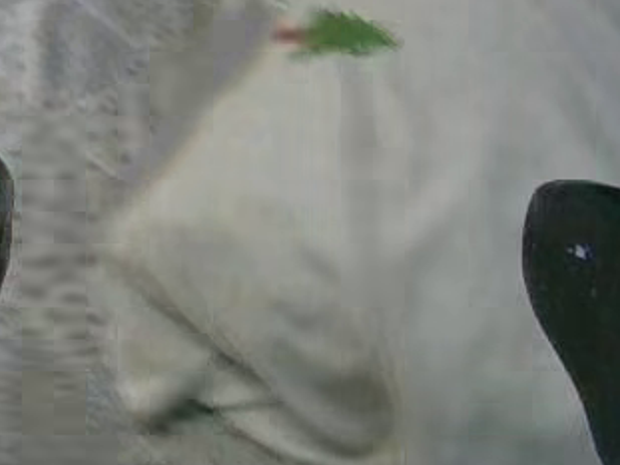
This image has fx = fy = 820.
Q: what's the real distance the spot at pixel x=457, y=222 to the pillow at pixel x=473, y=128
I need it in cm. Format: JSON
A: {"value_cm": 4.2}
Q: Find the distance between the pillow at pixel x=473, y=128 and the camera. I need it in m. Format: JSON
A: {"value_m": 0.327}
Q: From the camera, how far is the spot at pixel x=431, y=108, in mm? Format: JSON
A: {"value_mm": 331}
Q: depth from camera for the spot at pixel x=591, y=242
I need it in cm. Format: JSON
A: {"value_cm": 9.5}
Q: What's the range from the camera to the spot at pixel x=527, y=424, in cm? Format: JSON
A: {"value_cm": 30.2}
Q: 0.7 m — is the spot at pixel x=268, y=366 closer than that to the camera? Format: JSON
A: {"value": true}
